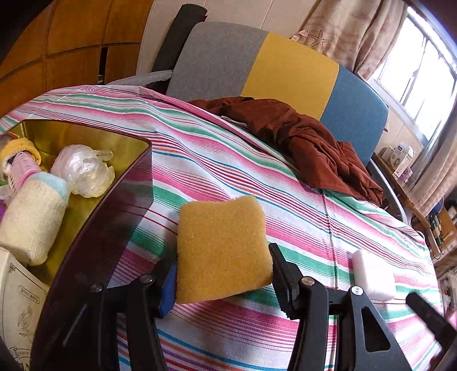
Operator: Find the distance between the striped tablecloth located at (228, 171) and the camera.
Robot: 19.9 cm
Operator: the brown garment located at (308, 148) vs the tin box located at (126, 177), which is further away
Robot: the brown garment
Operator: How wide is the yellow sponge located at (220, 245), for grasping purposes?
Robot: 5.6 cm
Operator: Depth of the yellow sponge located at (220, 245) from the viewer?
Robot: 10.0 cm
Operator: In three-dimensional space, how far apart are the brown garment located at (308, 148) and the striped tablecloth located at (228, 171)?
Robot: 12.6 cm
